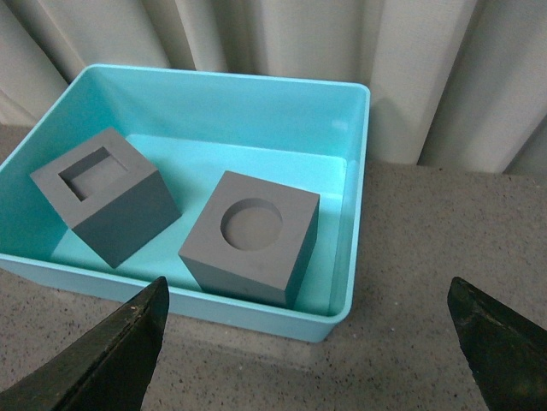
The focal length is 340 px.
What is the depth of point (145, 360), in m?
0.084
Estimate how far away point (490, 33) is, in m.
0.316
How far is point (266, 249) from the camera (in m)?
0.261
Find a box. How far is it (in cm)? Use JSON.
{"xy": [111, 196], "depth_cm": 30.2}
